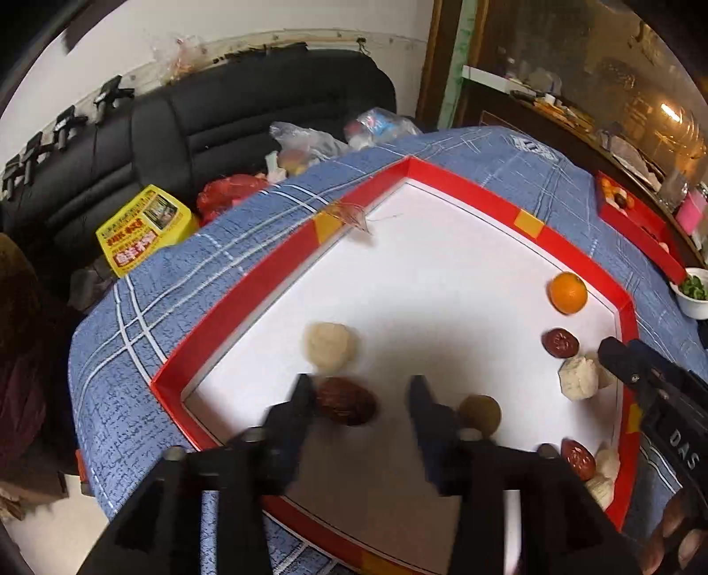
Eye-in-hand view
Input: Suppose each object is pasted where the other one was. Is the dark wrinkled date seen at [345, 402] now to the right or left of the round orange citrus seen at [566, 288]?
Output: right
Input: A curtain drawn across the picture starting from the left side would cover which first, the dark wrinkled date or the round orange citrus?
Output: the dark wrinkled date
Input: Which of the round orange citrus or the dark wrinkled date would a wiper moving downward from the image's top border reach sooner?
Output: the round orange citrus
